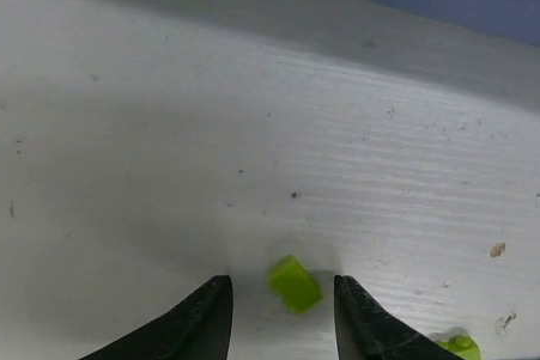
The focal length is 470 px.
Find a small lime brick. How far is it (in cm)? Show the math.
Pixel: (290, 280)
Endpoints: (275, 264), (312, 305)
Size in pixels = √((312 - 275)² + (305 - 264)²) = 55 px
Real size ≈ 1.8 cm
Depth = focal length · real size / size in pixels = 470 · 1.8 / 55 = 15.4 cm
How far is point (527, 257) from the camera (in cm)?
15.7
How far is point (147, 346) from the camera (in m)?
0.09
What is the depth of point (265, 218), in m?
0.15
